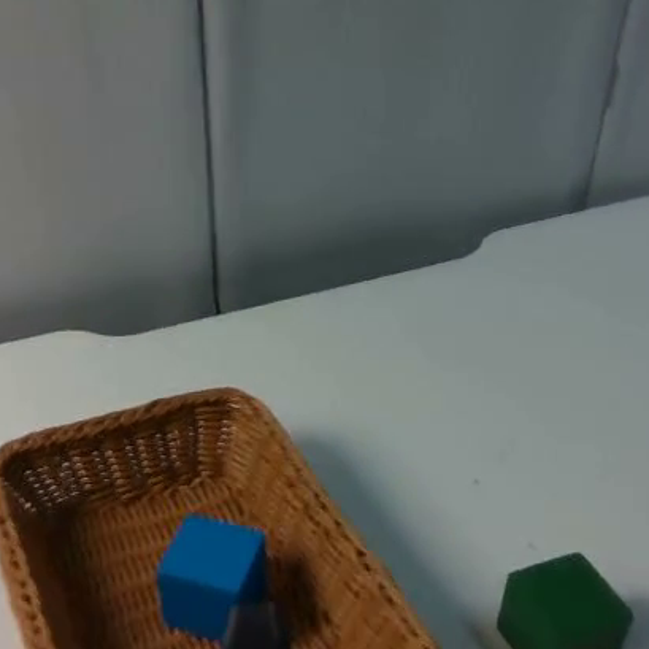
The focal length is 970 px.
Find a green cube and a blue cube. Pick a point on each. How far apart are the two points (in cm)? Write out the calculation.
Green cube: at (565, 622), depth ≈ 53.9 cm
Blue cube: at (211, 570), depth ≈ 55.8 cm
Gap across the image ≈ 19.6 cm
Depth gap = 55.8 − 53.9 = 1.9 cm
Straight-line distance = √(gap across the image² + depth gap²) = √(19.6² + 1.9²) = 19.7 cm
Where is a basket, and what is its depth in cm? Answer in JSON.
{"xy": [89, 499], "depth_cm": 67.5}
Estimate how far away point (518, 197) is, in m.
0.990
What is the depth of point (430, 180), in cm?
93.9
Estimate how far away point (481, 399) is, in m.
0.772
